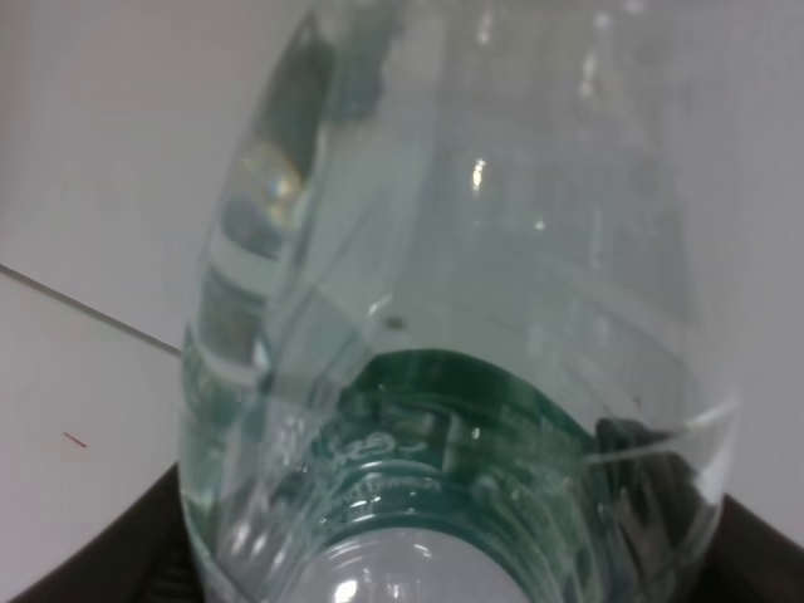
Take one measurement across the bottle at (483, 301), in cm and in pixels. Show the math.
Actual span ≈ 18.4 cm
Edges: (199, 301), (696, 301)
Apparent span = 696 − 199 = 497 px
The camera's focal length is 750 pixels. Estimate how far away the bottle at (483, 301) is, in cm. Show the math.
Depth = focal length × actual span ÷ apparent span = 750 × 18.4 ÷ 497 = 27.8 cm
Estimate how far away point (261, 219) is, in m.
0.28
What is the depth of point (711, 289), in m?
0.25
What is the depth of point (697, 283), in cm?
25.0
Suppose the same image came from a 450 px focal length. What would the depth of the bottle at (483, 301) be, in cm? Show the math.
Depth = focal length × actual span ÷ apparent span = 450 × 18.4 ÷ 497 = 16.7 cm
